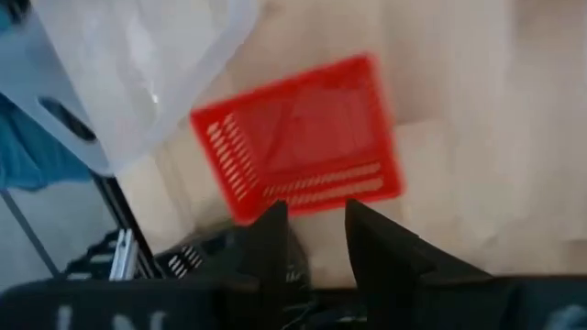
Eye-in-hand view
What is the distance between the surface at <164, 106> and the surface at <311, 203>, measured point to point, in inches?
7.1
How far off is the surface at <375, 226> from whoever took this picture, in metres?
0.081
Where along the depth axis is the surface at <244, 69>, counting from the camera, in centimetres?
27.5
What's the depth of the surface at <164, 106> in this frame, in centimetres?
30.7
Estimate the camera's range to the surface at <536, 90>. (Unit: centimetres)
23.1
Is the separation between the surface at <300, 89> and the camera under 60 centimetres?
yes
